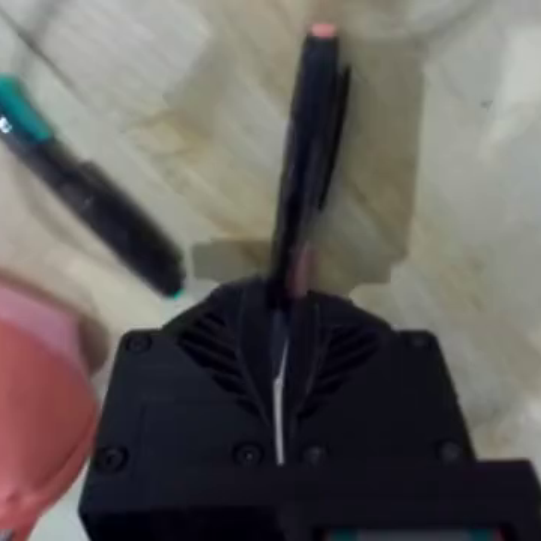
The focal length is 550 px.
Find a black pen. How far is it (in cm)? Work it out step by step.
Location: (128, 232)
Opposite edges: (15, 153), (45, 122)
Span in pixels = sqrt((45 - 15)^2 + (153 - 122)^2) = 43 px
Physical span ≈ 1.4 cm
Distance = focal length * physical span / span in pixels = 550 * 1.4 / 43 = 17.9 cm
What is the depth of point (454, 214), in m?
0.19
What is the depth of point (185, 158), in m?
0.18
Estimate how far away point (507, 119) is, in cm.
17.1
